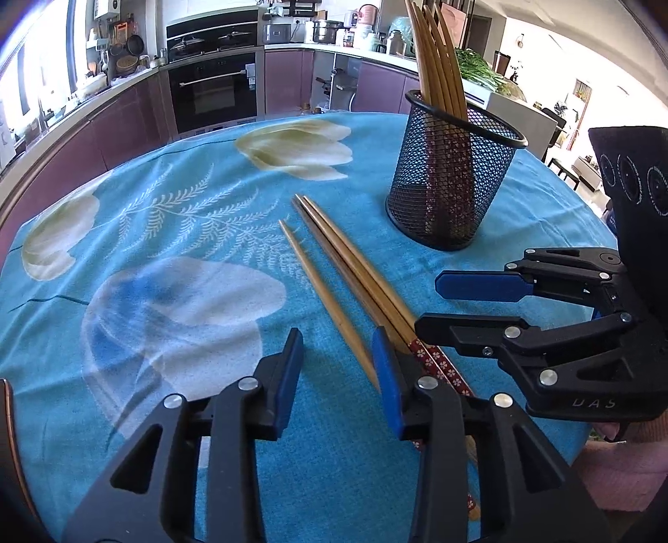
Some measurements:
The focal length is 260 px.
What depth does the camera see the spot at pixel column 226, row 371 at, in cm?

11.3 cm

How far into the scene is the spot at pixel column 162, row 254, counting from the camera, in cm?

15.3 cm

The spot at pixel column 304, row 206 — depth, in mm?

194 mm

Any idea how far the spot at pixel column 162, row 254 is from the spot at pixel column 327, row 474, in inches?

6.7 in

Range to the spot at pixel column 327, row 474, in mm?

88 mm

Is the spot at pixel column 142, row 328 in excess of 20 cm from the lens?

no

